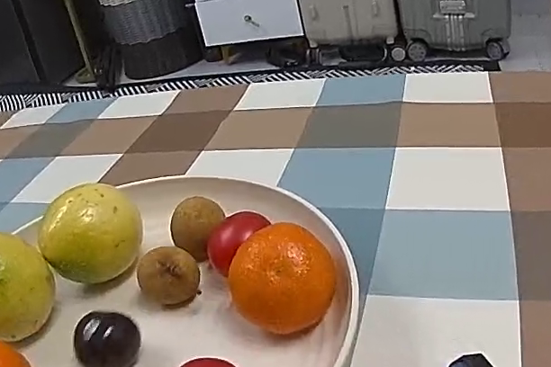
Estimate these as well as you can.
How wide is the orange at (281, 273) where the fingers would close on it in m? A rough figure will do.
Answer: 0.04
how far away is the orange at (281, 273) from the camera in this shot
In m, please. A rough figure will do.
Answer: 0.20
